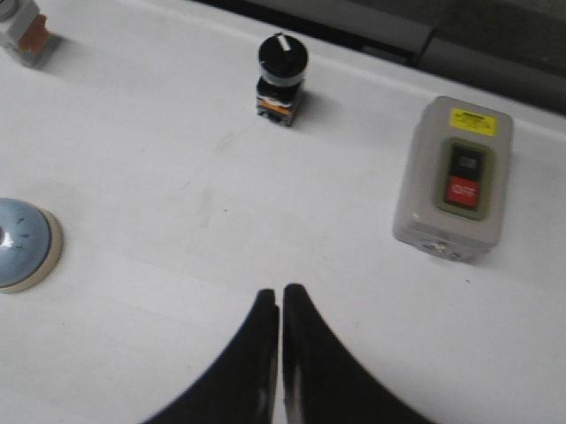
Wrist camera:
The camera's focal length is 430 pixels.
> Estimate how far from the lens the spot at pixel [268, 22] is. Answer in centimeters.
38.6
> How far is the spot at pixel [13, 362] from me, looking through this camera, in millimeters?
282
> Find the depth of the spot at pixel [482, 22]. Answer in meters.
0.303
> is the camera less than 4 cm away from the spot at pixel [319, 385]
no
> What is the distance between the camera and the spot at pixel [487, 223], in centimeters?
27.9
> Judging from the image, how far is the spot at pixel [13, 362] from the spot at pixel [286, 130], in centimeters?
24.7
